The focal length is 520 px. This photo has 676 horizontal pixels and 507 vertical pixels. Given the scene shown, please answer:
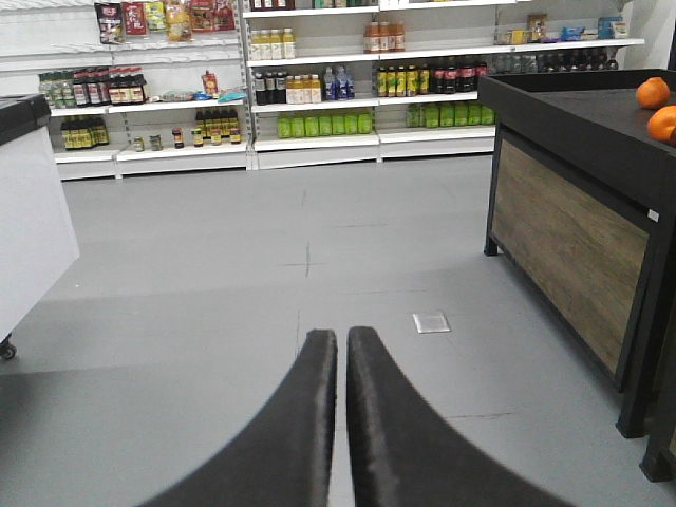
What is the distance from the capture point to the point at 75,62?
12.524 feet

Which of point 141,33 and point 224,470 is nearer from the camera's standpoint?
point 224,470

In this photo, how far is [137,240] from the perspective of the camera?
105.94 inches

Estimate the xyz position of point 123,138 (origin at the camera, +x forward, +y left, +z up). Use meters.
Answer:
(3.982, 1.611, 0.751)

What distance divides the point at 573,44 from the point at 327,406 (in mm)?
4227

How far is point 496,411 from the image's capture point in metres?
1.44

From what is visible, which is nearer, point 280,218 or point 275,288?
point 275,288

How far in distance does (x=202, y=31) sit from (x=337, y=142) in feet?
4.05

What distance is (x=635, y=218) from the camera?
1.21m

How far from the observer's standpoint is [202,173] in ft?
12.36

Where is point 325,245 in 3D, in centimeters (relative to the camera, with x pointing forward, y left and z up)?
(251.3, 5.1, -3.7)

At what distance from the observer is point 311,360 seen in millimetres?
100

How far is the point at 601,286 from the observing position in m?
1.40

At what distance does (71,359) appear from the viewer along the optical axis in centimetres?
175.9

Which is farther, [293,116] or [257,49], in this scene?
[293,116]

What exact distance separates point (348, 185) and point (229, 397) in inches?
79.87

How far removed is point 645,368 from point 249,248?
174.0 centimetres

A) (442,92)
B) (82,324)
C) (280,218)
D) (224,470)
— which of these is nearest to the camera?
(224,470)

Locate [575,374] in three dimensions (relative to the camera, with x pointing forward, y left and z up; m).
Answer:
(1.553, -0.702, -0.402)

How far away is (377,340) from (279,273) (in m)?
2.18

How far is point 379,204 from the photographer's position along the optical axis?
3012 mm

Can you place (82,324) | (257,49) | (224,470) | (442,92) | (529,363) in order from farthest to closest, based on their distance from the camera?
(442,92)
(257,49)
(82,324)
(529,363)
(224,470)

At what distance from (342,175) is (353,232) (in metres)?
0.98
